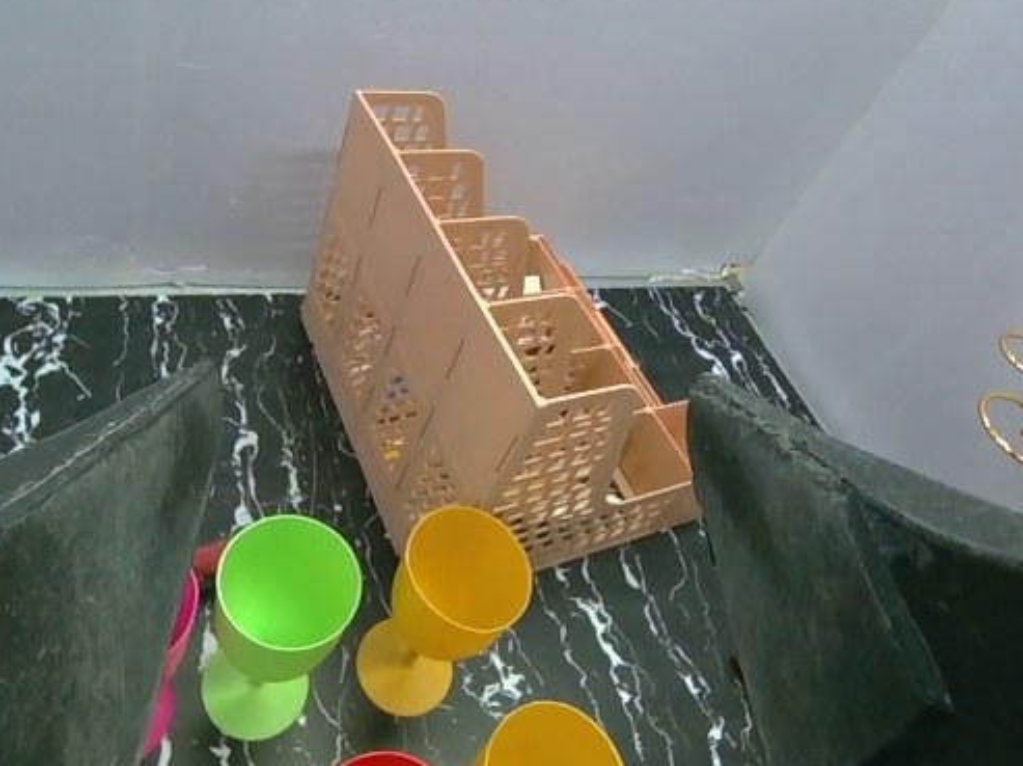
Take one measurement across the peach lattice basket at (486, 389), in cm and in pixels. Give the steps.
Real size ≈ 42.6 cm
Opposite edges: (384, 92), (571, 556)
Size in the image = sqrt((571 - 384)^2 + (556 - 92)^2) = 500 px
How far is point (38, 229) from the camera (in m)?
0.75
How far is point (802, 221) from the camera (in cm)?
105.9
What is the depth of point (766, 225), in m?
1.09
